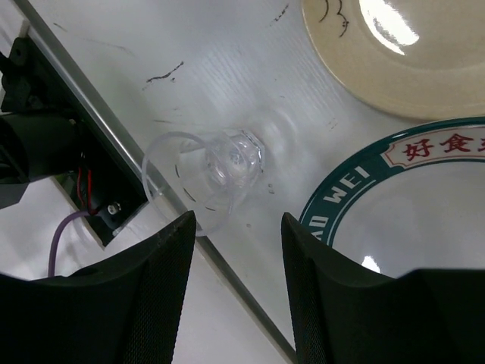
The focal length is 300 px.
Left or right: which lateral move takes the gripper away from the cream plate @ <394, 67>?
left
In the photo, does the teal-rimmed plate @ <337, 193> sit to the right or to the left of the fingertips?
right
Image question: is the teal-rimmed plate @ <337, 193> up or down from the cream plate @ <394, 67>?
down
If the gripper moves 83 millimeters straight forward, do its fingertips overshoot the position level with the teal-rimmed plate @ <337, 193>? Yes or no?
yes
